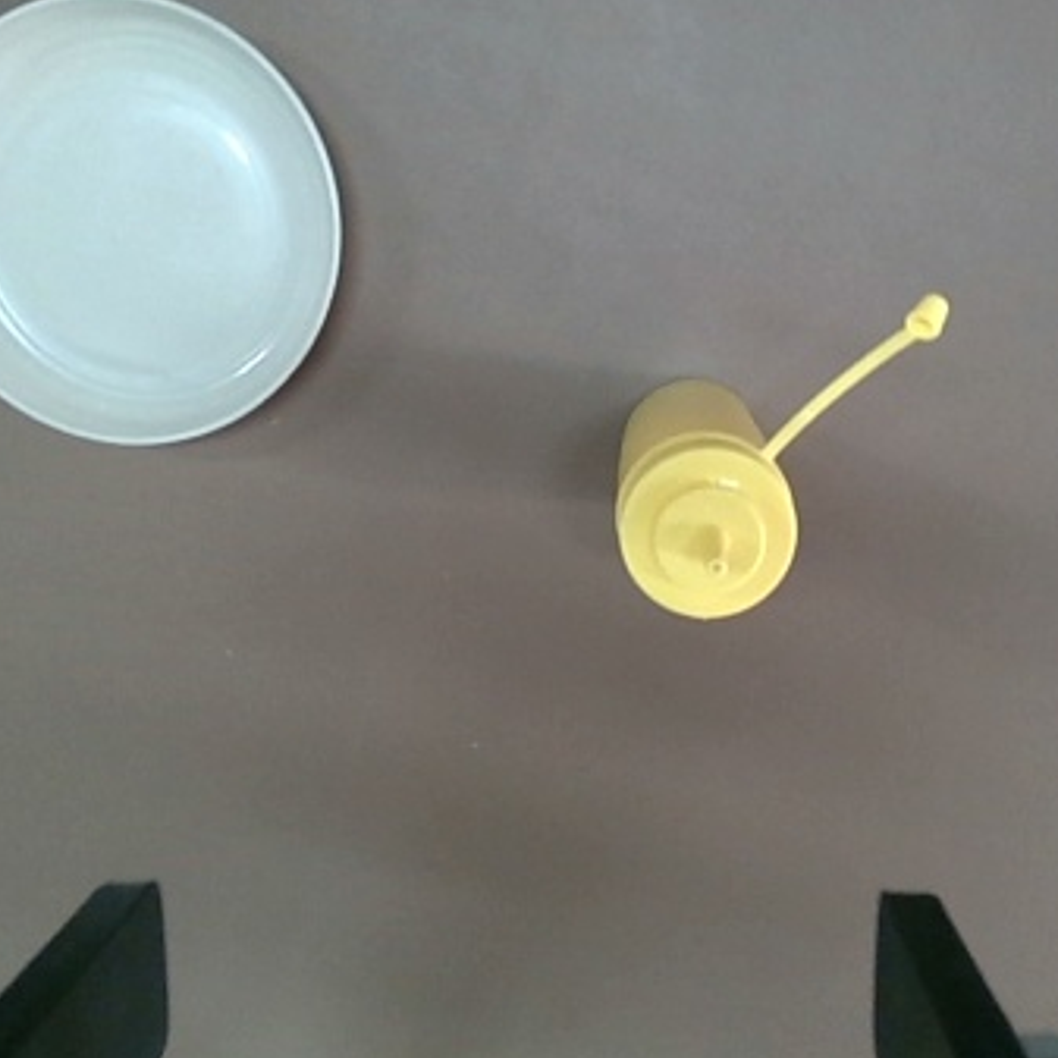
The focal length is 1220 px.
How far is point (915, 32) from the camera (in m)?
0.538
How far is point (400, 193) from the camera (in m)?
0.558
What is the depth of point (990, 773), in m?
0.615
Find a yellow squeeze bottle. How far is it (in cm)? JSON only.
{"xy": [704, 491], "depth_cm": 41.1}
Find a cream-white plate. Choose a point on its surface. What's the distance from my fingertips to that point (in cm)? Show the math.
Where the fingertips would meet: at (530, 921), depth ~ 16.4 cm
Cream-white plate: at (117, 193), depth ~ 55.6 cm
Ahead = object depth - fingertip depth = 55.6 - 16.4 = 39.2 cm
Right of the fingertips ~ -21.6 cm
Down from the fingertips ~ -19.1 cm
Straight-line distance = sqrt(ahead**2 + right**2 + down**2) = sqrt(39.2**2 + (-21.6)**2 + (-19.1)**2) = 48.7 cm
